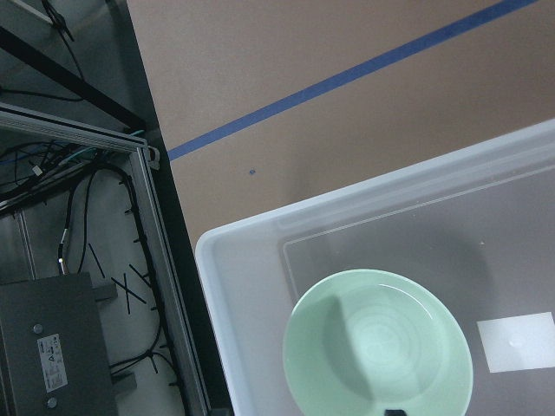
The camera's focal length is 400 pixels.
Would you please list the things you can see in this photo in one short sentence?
I can see a round bowl, a flat white rectangle, a plastic bin, a flat surface with a strip of tape, a metal frame, dark cables and a box with a label on it.

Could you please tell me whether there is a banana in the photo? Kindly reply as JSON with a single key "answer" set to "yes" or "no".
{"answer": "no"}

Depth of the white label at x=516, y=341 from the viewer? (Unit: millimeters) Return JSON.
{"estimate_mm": 267}

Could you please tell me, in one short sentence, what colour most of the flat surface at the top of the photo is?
Most of the flat surface at the top is brown.

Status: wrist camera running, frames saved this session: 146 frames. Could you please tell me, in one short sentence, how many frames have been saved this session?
So far, 146 frames have been saved this session.

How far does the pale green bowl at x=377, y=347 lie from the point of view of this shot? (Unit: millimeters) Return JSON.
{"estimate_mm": 301}

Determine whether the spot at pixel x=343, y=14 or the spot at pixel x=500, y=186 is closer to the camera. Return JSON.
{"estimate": "spot at pixel x=500, y=186"}

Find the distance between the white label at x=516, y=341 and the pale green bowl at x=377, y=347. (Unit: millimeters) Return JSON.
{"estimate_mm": 92}

